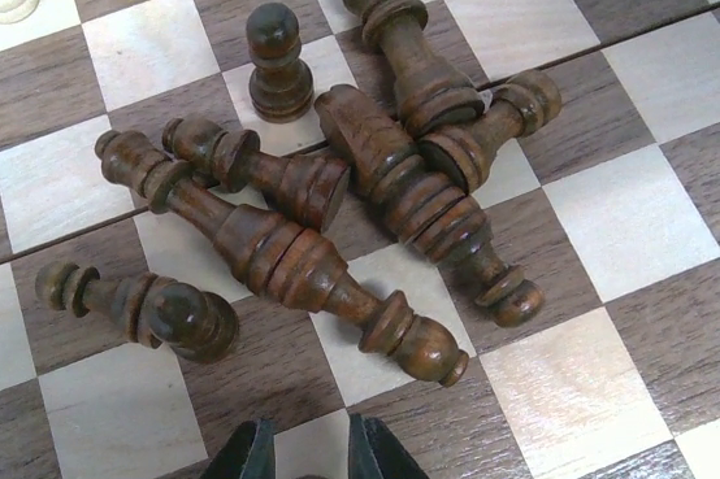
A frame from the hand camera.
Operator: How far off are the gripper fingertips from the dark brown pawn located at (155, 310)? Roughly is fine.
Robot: approx. 0.04 meters
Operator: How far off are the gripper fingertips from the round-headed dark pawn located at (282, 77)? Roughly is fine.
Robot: approx. 0.08 meters
